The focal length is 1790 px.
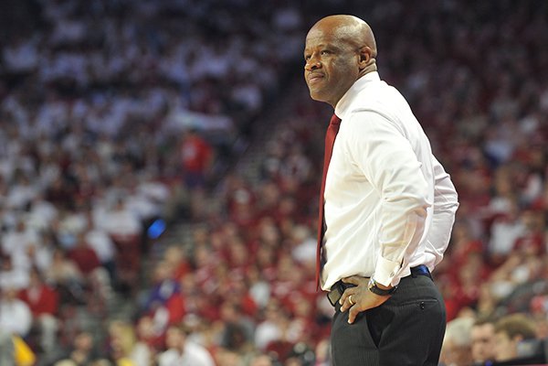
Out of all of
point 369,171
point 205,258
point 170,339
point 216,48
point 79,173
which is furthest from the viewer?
point 216,48

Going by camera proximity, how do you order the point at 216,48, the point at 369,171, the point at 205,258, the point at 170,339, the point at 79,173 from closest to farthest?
the point at 369,171
the point at 170,339
the point at 205,258
the point at 79,173
the point at 216,48

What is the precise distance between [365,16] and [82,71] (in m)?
5.94

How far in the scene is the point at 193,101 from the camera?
1166 inches

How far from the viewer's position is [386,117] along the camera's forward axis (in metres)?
4.98

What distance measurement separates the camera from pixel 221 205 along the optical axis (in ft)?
83.0

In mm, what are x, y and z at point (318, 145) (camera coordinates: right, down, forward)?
(634, -543, 25578)

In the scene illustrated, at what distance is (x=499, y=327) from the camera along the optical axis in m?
10.3

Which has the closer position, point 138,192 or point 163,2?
point 138,192

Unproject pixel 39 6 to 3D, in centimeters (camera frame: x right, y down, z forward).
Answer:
(-467, -351, 3566)

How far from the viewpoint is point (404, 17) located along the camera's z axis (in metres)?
32.0

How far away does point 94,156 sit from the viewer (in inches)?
1029

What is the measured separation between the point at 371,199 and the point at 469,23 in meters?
24.4

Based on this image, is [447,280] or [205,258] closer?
[447,280]

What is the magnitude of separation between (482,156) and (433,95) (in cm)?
523

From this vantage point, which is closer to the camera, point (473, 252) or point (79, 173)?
point (473, 252)

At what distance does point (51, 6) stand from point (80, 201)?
11710mm

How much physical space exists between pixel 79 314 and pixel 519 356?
12147mm

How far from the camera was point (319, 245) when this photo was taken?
5516 mm

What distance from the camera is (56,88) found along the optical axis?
101 feet

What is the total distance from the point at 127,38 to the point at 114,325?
15.8 m

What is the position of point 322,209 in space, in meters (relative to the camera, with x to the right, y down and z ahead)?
(0.15, 0.08, 5.53)

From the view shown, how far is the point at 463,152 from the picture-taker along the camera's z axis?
21422 millimetres
